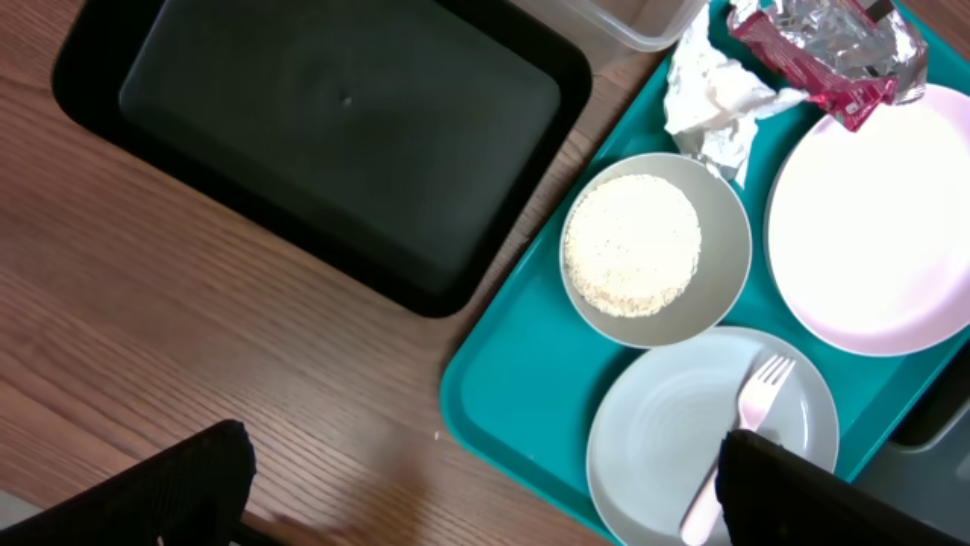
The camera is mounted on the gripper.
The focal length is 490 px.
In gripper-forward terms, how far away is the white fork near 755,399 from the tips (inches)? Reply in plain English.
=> Along the tool axis, the white fork near 755,399 sits beyond the tool tip by 8.4 in.
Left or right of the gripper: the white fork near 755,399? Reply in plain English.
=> To center on the white fork near 755,399, the arm must translate right.
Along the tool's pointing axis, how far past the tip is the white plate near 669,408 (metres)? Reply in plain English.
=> In the pointing direction, the distance still to close between the jaws and the white plate near 669,408 is 0.210 m.
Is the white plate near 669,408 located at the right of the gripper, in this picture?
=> yes
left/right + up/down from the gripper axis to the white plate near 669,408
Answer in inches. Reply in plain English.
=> The alignment correction needed for the white plate near 669,408 in gripper coordinates is 5.3 in right and 6.9 in down.
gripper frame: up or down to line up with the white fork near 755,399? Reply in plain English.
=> To aim directly at the white fork near 755,399, the end effector must shift, in its own frame, down.
